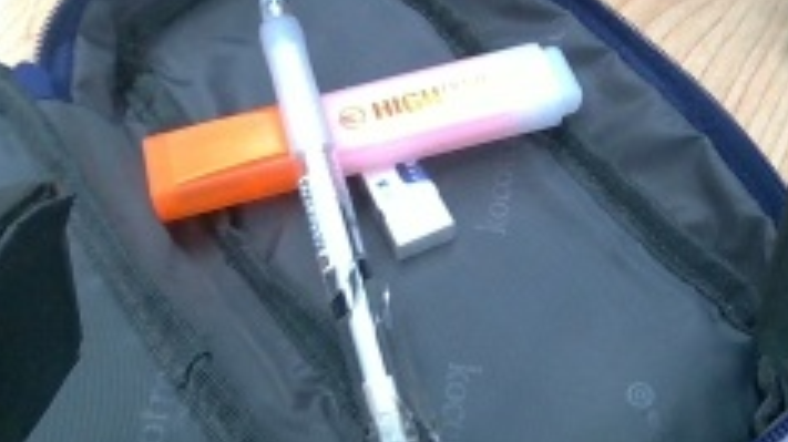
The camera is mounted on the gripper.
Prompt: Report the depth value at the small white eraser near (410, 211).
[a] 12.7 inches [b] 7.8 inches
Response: b

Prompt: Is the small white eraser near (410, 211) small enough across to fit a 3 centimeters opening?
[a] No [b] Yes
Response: b

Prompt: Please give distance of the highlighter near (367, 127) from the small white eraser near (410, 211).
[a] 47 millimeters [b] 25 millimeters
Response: b

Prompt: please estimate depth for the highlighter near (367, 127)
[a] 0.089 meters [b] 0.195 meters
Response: b

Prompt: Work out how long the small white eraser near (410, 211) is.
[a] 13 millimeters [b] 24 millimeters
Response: b

